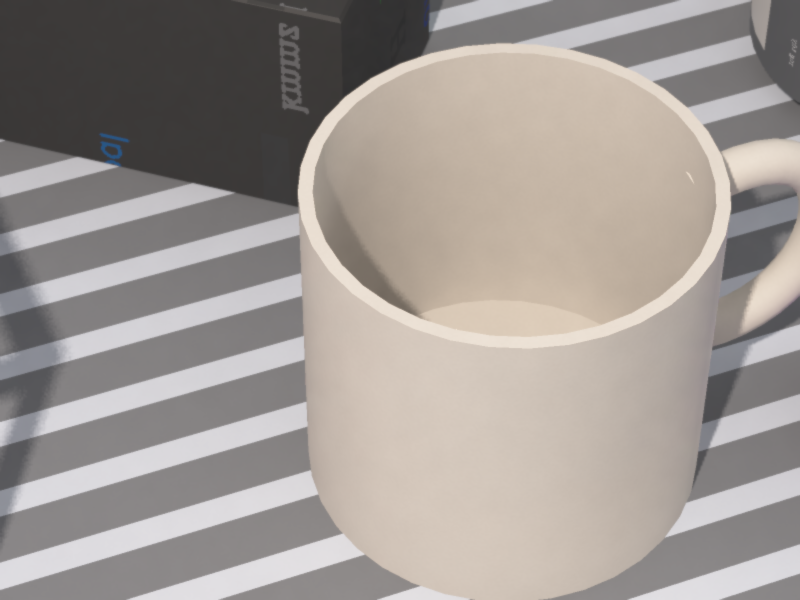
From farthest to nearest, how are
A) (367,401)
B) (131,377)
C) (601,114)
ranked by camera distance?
1. (131,377)
2. (601,114)
3. (367,401)

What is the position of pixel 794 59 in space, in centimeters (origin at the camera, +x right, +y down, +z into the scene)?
(10.0, -6.1, 64.8)

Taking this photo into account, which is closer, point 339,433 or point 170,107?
point 339,433

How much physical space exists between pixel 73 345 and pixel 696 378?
157mm

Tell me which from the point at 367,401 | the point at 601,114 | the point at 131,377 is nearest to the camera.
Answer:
the point at 367,401

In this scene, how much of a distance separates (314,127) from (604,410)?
134mm

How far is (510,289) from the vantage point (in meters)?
0.61

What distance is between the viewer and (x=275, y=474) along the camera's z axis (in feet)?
1.90

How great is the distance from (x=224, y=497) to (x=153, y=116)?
107 millimetres

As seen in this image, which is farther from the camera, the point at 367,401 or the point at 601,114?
the point at 601,114

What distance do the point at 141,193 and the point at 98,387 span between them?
65 mm

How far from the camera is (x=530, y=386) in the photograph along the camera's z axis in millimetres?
502

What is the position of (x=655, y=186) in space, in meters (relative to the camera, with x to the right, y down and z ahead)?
(0.056, -0.025, 0.560)

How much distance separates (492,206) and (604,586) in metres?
0.09

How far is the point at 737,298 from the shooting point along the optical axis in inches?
22.88

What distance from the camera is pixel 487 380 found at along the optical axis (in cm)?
50.1

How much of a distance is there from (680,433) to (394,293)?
0.285ft

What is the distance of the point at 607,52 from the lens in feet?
2.22

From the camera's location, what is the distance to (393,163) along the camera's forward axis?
0.56 meters

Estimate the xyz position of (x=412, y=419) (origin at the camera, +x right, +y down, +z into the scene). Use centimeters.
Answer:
(0.3, 2.4, 51.8)

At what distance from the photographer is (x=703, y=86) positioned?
668mm

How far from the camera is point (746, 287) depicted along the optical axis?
582 millimetres
